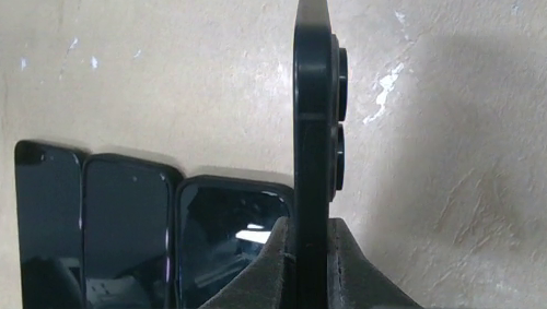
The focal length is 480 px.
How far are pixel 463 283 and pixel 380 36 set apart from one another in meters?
0.11

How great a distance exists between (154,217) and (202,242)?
35 millimetres

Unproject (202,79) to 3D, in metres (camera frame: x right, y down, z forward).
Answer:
(-0.037, -0.040, 0.259)

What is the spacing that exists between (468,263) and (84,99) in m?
0.24

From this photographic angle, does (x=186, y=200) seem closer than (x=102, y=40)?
Yes

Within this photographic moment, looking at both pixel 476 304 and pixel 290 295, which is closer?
pixel 290 295

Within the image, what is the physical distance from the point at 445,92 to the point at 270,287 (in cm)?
13.6

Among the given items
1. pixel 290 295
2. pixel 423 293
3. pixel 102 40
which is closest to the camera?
pixel 290 295

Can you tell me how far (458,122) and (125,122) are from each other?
19.3 centimetres

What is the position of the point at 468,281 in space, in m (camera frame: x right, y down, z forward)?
(0.083, 0.054, 0.192)

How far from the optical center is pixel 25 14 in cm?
33.4

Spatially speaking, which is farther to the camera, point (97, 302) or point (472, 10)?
point (97, 302)

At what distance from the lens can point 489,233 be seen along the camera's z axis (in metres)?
0.19

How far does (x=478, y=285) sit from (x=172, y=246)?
0.16 meters

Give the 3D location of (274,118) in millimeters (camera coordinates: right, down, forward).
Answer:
(1, -18, 237)

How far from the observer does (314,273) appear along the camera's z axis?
0.10 m

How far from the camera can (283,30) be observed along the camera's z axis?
0.23 m

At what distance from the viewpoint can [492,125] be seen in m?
0.18

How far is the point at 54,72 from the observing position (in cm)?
32.4

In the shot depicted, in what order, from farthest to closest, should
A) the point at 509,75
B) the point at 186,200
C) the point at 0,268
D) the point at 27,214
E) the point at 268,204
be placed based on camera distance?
the point at 0,268 > the point at 27,214 > the point at 186,200 > the point at 268,204 > the point at 509,75

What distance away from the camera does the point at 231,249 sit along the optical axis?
9.62 inches

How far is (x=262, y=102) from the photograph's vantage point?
9.45 inches

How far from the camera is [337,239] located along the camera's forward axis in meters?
0.12
